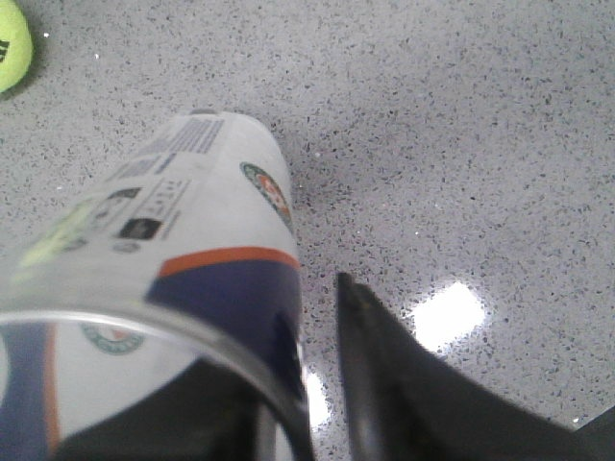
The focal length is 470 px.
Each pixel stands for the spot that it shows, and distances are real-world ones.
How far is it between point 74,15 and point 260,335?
0.983 feet

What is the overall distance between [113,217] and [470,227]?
215mm

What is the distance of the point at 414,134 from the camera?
280 millimetres

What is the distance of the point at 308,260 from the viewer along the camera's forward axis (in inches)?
10.77

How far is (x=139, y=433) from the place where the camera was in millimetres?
60

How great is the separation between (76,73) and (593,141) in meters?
0.315

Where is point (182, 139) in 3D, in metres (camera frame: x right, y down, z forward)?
(-0.042, -0.023, 0.159)

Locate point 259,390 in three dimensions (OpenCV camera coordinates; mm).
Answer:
(-8, 31, 82)

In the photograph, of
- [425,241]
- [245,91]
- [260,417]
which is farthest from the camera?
[245,91]

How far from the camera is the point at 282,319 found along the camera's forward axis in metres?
0.102

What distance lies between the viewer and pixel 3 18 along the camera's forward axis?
0.262 meters

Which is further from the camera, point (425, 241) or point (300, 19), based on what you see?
point (300, 19)

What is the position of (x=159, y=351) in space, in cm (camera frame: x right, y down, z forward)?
(-3.8, 3.7, 12.1)

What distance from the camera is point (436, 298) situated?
10.45 inches

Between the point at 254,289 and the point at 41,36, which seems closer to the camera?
the point at 254,289

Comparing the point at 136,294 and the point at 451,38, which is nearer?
the point at 136,294

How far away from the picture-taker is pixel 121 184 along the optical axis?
119 millimetres

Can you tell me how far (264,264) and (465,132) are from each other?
0.206 meters

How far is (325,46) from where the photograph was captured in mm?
293

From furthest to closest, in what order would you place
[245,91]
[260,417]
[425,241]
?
[245,91]
[425,241]
[260,417]

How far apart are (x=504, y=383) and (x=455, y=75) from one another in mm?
178

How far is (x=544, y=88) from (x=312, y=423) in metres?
0.233

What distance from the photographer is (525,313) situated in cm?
26.1
